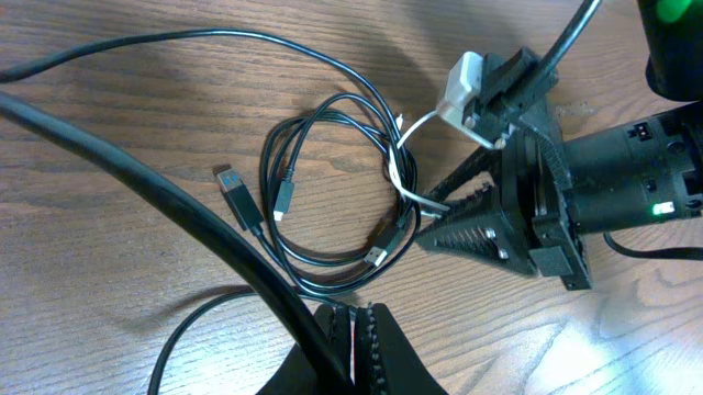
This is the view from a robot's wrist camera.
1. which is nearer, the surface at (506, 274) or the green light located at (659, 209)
green light located at (659, 209)
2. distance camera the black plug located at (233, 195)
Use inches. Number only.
8.7
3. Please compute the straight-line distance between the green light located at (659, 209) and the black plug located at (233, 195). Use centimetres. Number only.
22.9
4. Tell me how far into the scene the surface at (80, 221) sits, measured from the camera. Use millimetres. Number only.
188
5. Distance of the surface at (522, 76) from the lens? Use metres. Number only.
0.154
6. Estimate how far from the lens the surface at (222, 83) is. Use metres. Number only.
0.237
